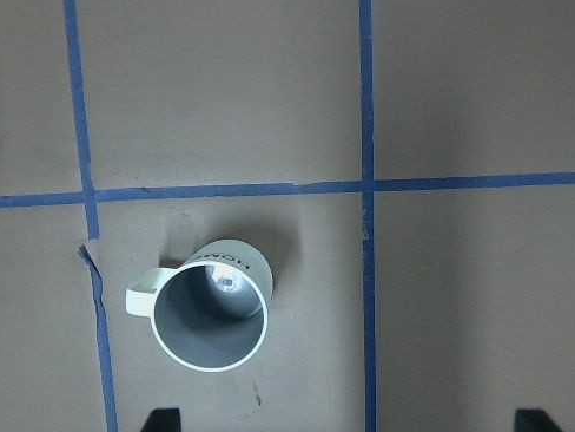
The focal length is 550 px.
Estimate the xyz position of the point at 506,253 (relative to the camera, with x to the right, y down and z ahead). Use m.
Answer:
(0.189, 0.032, 0.469)

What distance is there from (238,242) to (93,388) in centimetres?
19.5

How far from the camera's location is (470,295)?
1.561 ft

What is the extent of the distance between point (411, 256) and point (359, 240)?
4.8cm

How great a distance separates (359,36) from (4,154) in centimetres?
31.7

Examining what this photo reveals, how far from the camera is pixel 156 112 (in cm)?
46.4

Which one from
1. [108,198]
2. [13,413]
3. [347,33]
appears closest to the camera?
[347,33]

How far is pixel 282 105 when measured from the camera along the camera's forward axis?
459mm

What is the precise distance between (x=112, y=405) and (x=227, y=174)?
24.1cm

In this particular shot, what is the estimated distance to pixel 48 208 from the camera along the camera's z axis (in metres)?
0.48

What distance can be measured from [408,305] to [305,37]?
24.5 centimetres

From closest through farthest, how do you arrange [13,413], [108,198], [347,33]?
[347,33] → [108,198] → [13,413]

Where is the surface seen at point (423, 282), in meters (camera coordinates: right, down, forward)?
(0.120, 0.058, 0.476)

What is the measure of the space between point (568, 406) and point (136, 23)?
1.656ft

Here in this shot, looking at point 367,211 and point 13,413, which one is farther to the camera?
point 13,413

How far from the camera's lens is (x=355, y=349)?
488mm

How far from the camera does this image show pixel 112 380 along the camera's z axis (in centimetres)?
50.3

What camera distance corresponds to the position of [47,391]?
1.662 ft

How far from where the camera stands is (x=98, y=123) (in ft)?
1.53

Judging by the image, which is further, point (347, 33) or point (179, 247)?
point (179, 247)

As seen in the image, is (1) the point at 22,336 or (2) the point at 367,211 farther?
(1) the point at 22,336

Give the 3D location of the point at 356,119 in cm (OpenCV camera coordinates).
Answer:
(5.8, -8.0, 45.8)

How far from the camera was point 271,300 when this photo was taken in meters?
0.48
